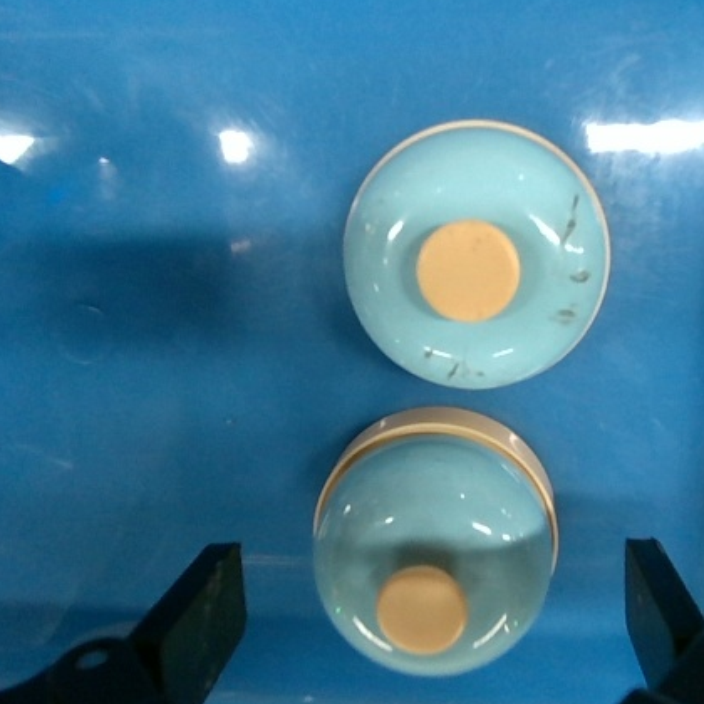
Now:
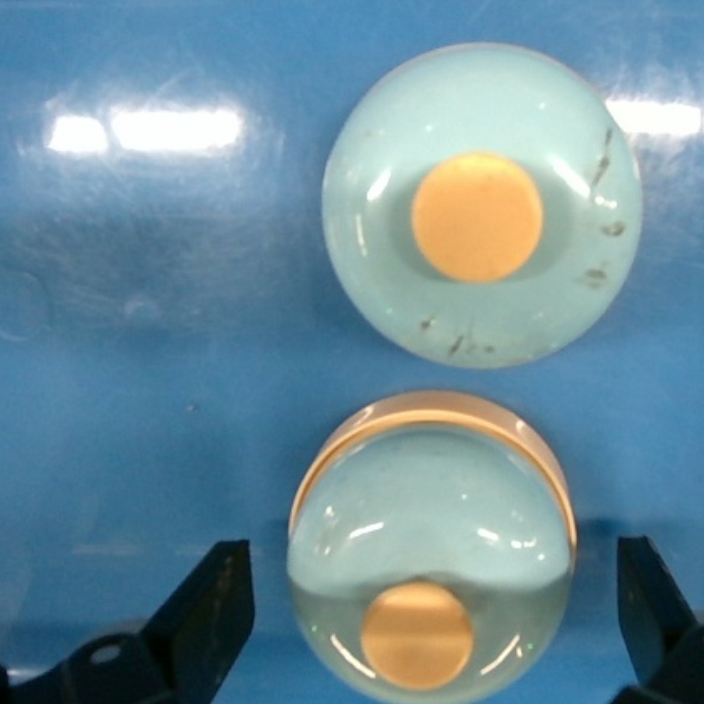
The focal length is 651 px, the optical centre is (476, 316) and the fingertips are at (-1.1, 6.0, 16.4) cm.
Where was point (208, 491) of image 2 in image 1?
[247, 492]
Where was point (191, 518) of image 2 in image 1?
[233, 516]
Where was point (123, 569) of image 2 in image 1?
[171, 558]
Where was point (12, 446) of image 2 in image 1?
[78, 453]
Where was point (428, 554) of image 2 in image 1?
[431, 544]
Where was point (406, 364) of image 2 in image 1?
[414, 383]
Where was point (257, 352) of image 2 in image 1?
[287, 371]
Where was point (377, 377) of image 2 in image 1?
[389, 394]
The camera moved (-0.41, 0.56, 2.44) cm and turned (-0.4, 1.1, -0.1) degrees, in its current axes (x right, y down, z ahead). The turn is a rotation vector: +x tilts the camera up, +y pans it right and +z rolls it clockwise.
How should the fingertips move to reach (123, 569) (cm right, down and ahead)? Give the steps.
Match in image 1: (171, 558)
Lens distortion: small
Corrected for the turn = (171, 558) rotated by (0.4, -1.1, 0.1) degrees = (156, 555)
Parallax in x = 156 - 123 = 33 px
Pixels from centre = 156 - 476 = -320 px
Depth = (focal length * move right - pixels from centre * move ahead) / parallax = (651 * (-0.41) - (-320) * 2.44) / 33 = (-266.91 - (-780.8)) / 33 = 513.89 / 33 = 15.6 cm
Right of the camera = (x - centre x) * depth / focal length = (123 - 476) * 15.6 / 651 = -8.5 cm
Down from the camera = (y - centre y) * depth / focal length = (569 - 316) * 15.6 / 651 = 6.1 cm
From the fingertips = (right, down, depth) - fingertips = (-8.5, 6.1, 15.6) - (-1.1, 6.0, 16.4) = (-7.4, 0.1, -0.8) cm
Is that point where the fingertips would close? no
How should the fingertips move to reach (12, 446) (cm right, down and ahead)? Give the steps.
Match in image 1: (78, 453)
Lens distortion: small
Corrected for the turn = (78, 453) rotated by (0.4, -1.1, 0.1) degrees = (61, 449)
Parallax in x = 61 - 12 = 49 px
Pixels from centre = 61 - 476 = -415 px
Depth = (focal length * move right - pixels from centre * move ahead) / parallax = (651 * (-0.41) - (-415) * 2.44) / 49 = (-266.91 - (-1012.6)) / 49 = 745.69 / 49 = 15.2 cm
Right of the camera ≈ -11.0 cm
Down from the camera ≈ 3.1 cm
From the fingertips = (right, down, depth) - fingertips = (-11.0, 3.1, 15.2) - (-1.1, 6.0, 16.4) = (-9.9, -2.9, -1.2) cm
Is that point where the fingertips would close? no
